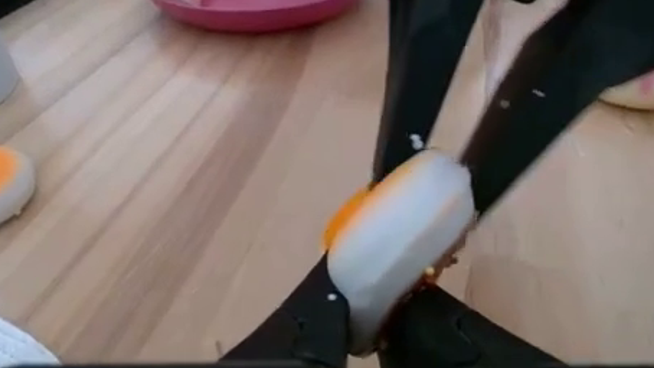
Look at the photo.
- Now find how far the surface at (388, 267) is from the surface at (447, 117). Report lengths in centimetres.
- 20.5 cm.
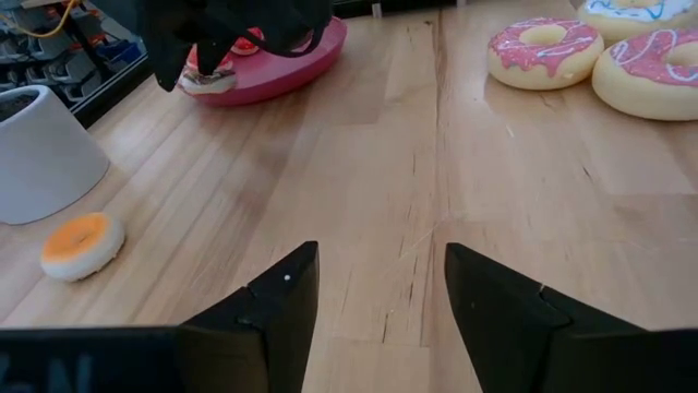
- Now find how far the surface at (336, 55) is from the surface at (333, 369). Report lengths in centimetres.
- 30.5 cm.
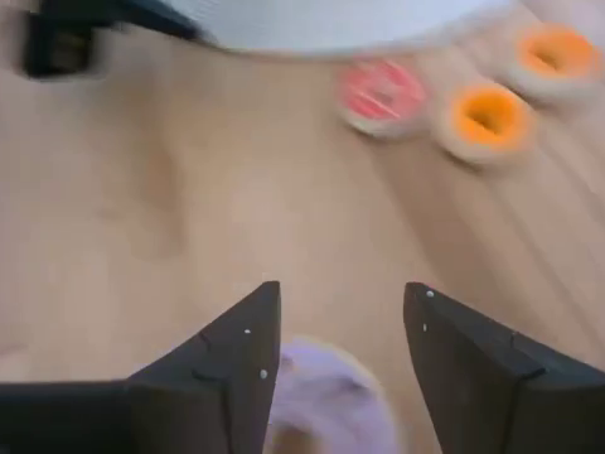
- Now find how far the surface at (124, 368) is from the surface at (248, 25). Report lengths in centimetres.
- 23.2 cm.
